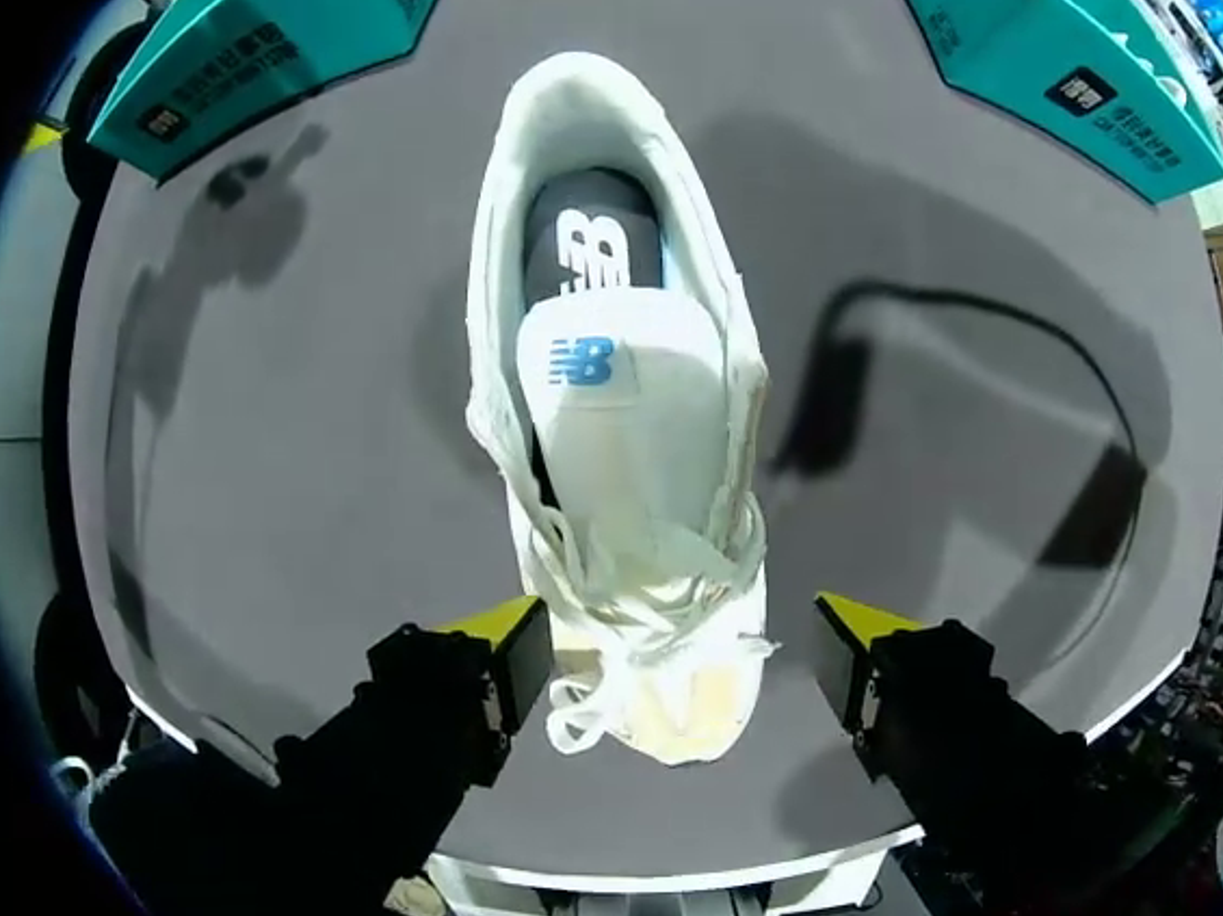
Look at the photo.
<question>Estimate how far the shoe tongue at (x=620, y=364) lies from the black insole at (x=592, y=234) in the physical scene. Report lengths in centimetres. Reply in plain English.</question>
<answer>A string stretched from the black insole at (x=592, y=234) to the shoe tongue at (x=620, y=364) would measure 6 cm.</answer>
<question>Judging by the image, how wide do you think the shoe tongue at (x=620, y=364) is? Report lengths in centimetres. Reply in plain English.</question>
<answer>From the image, the width of the shoe tongue at (x=620, y=364) is estimated at 5 cm.</answer>
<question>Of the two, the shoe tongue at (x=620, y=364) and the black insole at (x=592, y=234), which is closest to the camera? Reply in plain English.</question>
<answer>Of the shoe tongue at (x=620, y=364) and the black insole at (x=592, y=234), the camera is closer to the shoe tongue.</answer>
